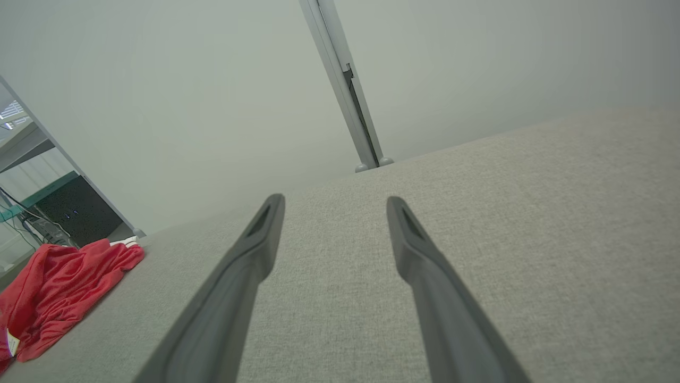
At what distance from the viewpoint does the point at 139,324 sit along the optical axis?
0.303 metres

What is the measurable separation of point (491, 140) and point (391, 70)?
1.024 feet

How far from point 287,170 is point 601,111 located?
26.66 inches

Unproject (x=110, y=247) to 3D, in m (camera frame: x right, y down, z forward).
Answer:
(-0.410, 0.105, 0.453)

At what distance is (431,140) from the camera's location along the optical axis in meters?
0.666

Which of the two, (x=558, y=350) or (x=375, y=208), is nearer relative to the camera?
(x=558, y=350)

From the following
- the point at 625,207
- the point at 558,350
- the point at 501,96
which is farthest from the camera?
the point at 501,96

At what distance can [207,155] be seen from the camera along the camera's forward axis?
78.9 centimetres

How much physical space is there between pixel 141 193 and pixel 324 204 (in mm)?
879

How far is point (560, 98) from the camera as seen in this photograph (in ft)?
1.849

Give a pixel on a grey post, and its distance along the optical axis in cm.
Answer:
(346, 90), 63.6 cm

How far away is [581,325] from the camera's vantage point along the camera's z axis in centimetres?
15.0

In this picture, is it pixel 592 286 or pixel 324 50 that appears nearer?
pixel 592 286

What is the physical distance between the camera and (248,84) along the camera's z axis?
0.656 m

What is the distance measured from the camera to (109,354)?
281mm

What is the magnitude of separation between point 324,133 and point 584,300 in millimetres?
615

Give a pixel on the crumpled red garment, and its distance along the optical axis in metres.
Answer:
(64, 287), 0.371 metres

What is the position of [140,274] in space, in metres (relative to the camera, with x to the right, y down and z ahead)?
(-0.324, 0.141, 0.416)

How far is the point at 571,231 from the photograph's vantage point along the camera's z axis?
7.92 inches
